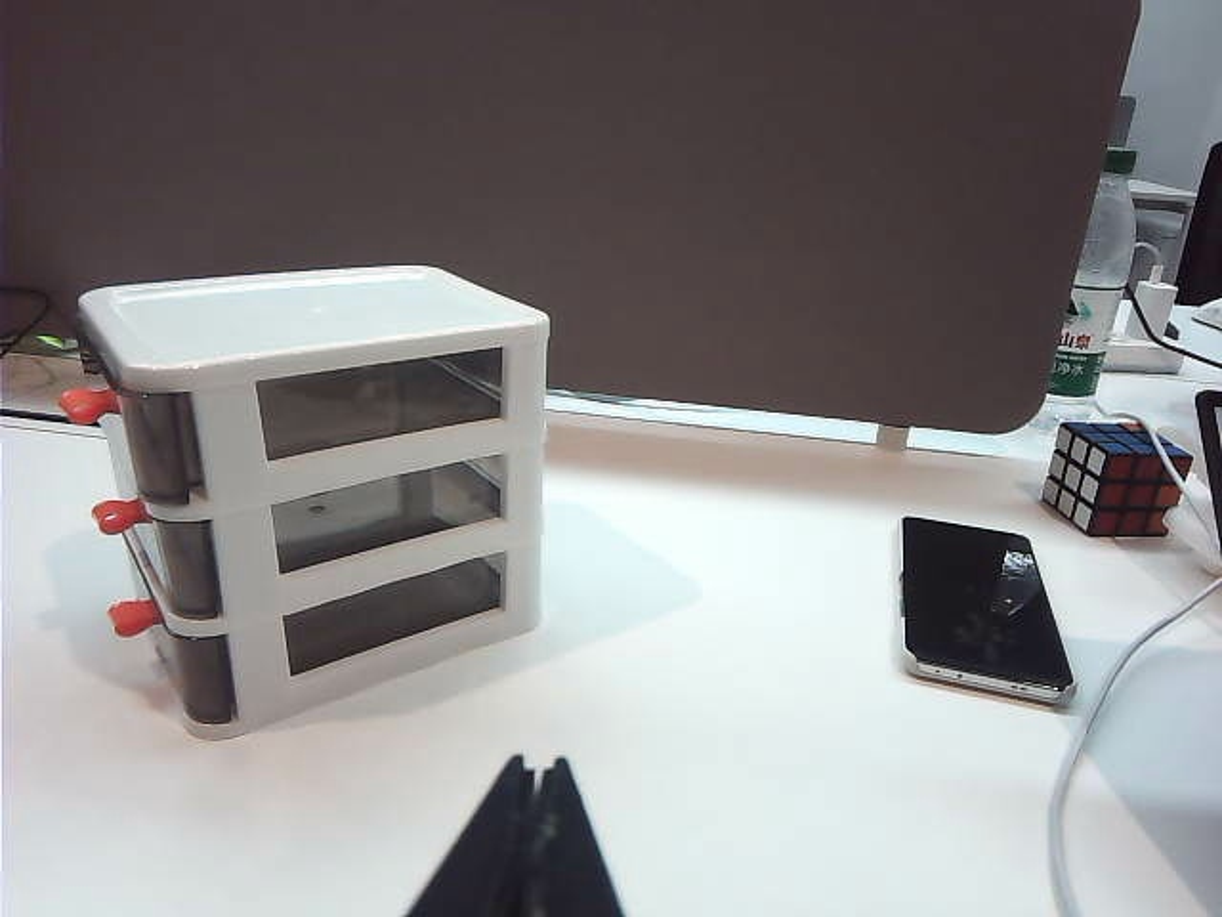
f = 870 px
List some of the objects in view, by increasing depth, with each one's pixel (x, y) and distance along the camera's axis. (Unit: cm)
white cable: [1058, 854]; 31.2 cm
white plastic drawer organizer: [329, 482]; 34.2 cm
black smartphone: [976, 612]; 44.4 cm
rubik's cube: [1110, 480]; 53.9 cm
dark gray partition panel: [862, 209]; 59.7 cm
plastic water bottle: [1108, 247]; 66.6 cm
white charger: [1129, 348]; 88.7 cm

